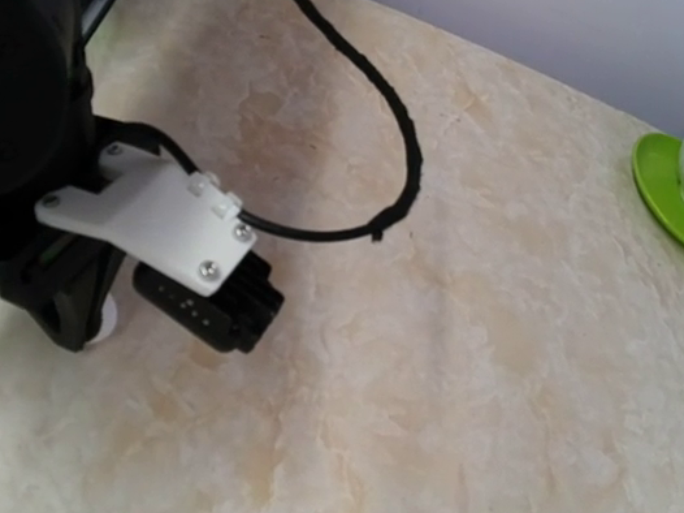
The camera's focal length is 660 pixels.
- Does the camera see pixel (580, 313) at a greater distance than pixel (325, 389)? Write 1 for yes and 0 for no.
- 1
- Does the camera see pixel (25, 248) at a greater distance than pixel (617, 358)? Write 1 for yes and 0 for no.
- 0
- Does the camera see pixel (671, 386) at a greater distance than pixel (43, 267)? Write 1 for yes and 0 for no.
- 1
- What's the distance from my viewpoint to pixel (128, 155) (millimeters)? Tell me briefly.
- The camera is 237 millimetres from pixel (128, 155).
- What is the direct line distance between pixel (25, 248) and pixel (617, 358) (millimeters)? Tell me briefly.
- Straight line: 399 millimetres.
